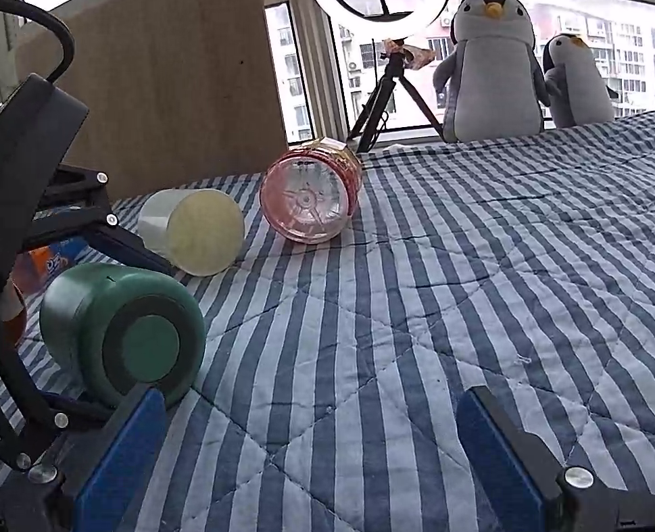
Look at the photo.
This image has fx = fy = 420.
### 1000 mm — is pixel (434, 34) closer than that to the camera?
[A] Yes
[B] No
A

### in the picture how much farther away pixel (489, 50) is than pixel (430, 176)
[A] 83 mm
[B] 527 mm
[C] 285 mm
[D] 154 mm
A

### What's the as-the-crow-flies distance from pixel (434, 34) to pixel (566, 106)?
[A] 266 mm
[B] 185 mm
A

### Assess if pixel (168, 187) is at a larger distance from the camera than pixel (533, 379).
[A] Yes
[B] No
A

### Given pixel (493, 260) and pixel (566, 106), return the one farther from the camera.
[A] pixel (493, 260)
[B] pixel (566, 106)
B

### I'm wondering how far pixel (493, 260) is from pixel (168, 187).
[A] 585 mm
[B] 336 mm
A

### I'm wondering how far pixel (430, 176) is from pixel (489, 50).
[A] 801 mm
[B] 176 mm
[C] 292 mm
[D] 484 mm
C

